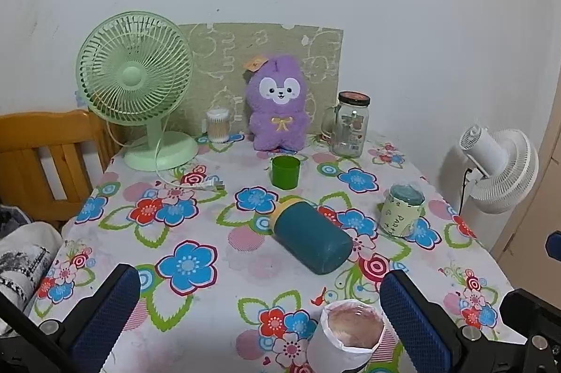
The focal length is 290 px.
If the teal cylindrical container at pixel x=321, y=245 and the purple plush toy were moved into a crowded drawer, which would need the larger clear patch, the purple plush toy or the teal cylindrical container at pixel x=321, y=245?
the purple plush toy
If an opening were sized for the teal cylindrical container at pixel x=321, y=245 but the purple plush toy needed to pass through, would it be too wide or too narrow?
too narrow
